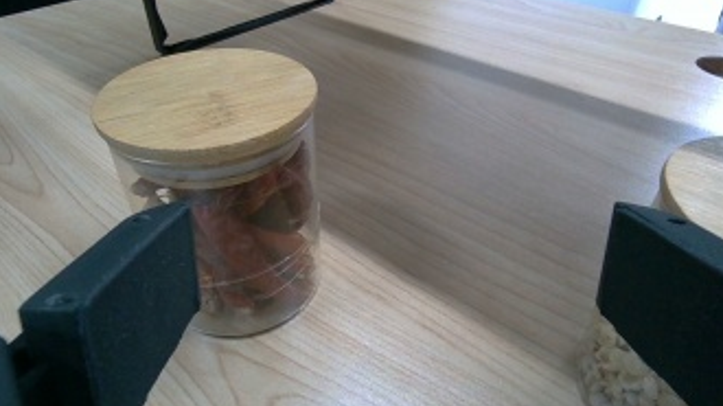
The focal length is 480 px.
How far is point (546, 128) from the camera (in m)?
0.298
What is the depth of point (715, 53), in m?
0.397
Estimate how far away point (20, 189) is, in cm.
24.4
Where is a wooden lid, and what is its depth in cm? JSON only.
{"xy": [207, 106], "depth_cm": 14.0}
